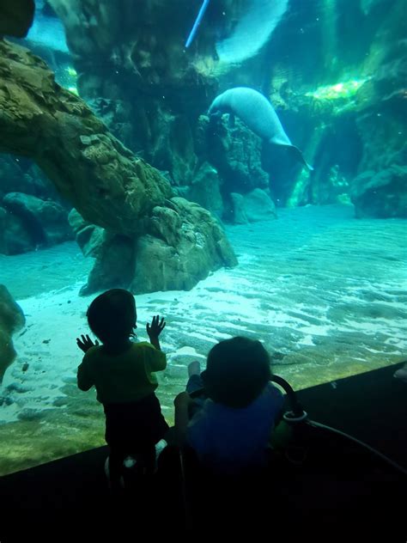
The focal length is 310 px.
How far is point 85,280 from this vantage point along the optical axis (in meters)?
8.34

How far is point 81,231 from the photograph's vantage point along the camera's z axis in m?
9.40

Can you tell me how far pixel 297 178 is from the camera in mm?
20422

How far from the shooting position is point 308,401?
2492mm

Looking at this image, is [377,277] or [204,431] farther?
[377,277]

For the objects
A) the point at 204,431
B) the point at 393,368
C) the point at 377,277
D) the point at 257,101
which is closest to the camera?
the point at 204,431

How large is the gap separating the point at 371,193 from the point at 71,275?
13.8 metres

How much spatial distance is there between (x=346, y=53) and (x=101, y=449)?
24428 millimetres

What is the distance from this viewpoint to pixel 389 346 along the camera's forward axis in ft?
12.6

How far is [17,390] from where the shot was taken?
3.34 meters

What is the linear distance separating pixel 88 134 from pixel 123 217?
160cm

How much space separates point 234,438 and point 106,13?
11.2 m

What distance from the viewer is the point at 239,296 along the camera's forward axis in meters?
5.98

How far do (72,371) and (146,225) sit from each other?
3860 millimetres

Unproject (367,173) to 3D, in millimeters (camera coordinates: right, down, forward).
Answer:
(8417, -5015, 15703)

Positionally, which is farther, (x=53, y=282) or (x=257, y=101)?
(x=257, y=101)

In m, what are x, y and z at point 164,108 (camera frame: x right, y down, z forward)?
(-1.51, -6.31, 11.83)

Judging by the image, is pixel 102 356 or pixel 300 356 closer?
pixel 102 356

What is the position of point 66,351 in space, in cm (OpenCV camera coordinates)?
(-190, 111, 423)

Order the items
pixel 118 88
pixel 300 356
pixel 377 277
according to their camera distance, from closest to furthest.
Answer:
pixel 300 356 → pixel 377 277 → pixel 118 88

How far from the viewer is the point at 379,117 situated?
53.5 ft

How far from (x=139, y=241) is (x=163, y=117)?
7396 mm

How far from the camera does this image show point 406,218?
1406 cm
